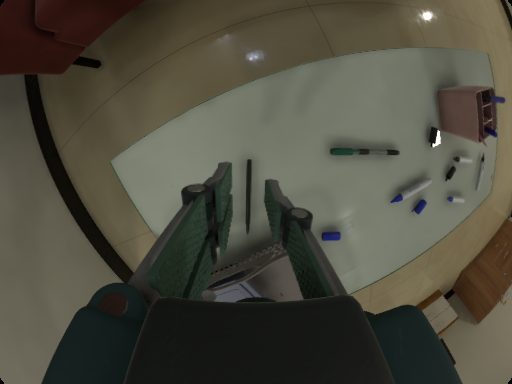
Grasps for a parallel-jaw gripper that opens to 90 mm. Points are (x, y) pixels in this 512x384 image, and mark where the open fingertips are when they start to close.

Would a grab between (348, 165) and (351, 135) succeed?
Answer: Yes

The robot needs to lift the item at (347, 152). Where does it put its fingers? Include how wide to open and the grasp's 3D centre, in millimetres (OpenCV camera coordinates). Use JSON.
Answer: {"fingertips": [[364, 160], [366, 141]], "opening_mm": 31, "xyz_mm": [178, -67, 270]}

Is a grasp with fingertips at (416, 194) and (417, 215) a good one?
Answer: Yes

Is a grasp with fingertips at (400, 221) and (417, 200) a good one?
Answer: No

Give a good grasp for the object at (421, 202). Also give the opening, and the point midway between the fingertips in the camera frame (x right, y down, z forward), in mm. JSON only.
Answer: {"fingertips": [[409, 215], [424, 194]], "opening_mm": 61, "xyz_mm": [358, 29, 317]}

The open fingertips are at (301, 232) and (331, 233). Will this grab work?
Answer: No

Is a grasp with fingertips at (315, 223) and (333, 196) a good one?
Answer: No

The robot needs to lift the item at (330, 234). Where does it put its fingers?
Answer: [[315, 231], [343, 233]]

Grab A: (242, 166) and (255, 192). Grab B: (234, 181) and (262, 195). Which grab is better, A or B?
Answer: B

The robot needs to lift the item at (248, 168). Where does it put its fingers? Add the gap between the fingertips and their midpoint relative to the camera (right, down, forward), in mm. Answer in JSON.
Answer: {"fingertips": [[239, 197], [257, 197]], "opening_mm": 29, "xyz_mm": [-12, 9, 295]}

